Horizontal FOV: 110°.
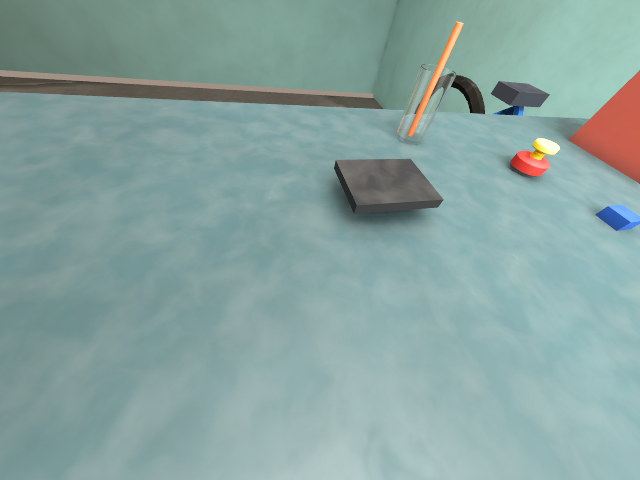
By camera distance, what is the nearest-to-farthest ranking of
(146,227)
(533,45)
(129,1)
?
(146,227) < (533,45) < (129,1)

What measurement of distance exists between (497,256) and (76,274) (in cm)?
50.8

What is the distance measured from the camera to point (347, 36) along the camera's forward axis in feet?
8.436

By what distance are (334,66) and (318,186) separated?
315.9 cm

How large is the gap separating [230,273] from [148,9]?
3.208 m

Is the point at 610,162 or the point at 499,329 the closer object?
the point at 499,329

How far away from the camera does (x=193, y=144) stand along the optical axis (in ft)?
1.290

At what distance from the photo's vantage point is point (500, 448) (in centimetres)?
18.6

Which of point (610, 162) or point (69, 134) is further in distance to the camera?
point (610, 162)

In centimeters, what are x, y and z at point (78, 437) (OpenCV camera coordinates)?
(-17.0, 13.9, 15.9)

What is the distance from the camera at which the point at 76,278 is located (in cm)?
22.6

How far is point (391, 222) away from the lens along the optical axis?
337 mm

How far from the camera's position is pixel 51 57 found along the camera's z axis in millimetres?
2188

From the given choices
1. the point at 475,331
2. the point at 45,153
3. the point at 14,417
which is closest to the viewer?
the point at 14,417

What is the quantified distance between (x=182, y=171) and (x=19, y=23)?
3443mm

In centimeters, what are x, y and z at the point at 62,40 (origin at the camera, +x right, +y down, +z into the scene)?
(-241.5, -187.1, 212.0)

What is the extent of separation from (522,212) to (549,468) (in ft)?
1.176

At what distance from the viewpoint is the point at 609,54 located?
3.395 feet

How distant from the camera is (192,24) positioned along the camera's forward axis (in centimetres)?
222.7

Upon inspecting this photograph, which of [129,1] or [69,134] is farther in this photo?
[129,1]

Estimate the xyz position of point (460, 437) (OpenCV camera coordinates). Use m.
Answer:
(0.116, 0.164, 0.187)

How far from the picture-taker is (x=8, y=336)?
19.0cm

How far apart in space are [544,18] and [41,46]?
399.1 cm
